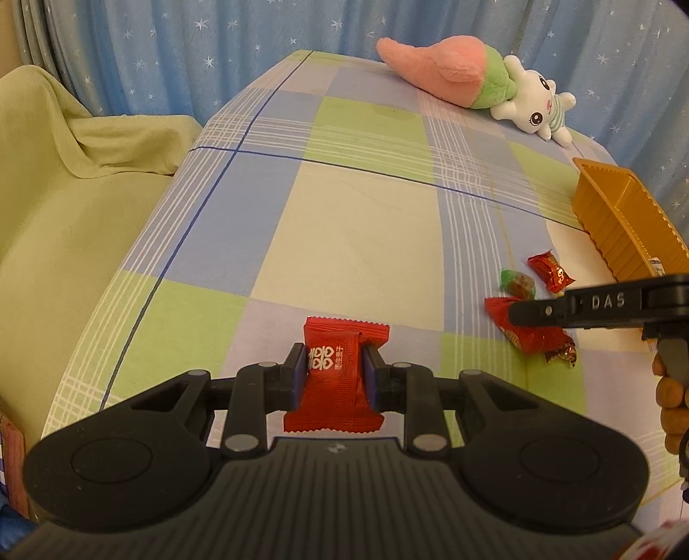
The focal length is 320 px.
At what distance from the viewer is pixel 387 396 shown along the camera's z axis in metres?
0.098

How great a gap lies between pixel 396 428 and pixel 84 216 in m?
0.918

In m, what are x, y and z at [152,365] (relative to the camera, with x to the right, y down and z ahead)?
(-0.126, 0.063, 0.188)

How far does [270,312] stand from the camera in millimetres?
225

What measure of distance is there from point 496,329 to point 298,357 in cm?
18.3

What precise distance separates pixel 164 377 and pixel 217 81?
806mm

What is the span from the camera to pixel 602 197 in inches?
10.64

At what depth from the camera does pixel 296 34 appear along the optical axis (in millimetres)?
596

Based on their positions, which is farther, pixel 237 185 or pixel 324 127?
pixel 324 127

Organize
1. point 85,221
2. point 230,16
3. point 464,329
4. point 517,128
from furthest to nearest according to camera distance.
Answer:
point 85,221 → point 230,16 → point 517,128 → point 464,329

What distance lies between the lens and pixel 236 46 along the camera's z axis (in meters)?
0.636

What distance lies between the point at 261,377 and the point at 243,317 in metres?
0.132

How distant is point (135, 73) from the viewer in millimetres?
683

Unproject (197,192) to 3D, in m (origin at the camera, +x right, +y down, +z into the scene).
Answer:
(-0.135, -0.079, 0.287)

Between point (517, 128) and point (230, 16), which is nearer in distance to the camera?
point (517, 128)

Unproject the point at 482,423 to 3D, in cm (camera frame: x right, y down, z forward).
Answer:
(3.6, 3.7, 6.7)

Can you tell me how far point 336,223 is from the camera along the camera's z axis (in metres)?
0.281

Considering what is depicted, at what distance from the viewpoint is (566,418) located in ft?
0.189

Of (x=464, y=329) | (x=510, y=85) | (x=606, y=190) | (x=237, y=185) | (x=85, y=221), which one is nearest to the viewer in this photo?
(x=464, y=329)

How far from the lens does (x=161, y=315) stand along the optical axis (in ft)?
0.691

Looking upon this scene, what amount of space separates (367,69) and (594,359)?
594 millimetres

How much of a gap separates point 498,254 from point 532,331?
9.5cm

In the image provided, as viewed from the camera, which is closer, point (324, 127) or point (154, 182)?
point (324, 127)
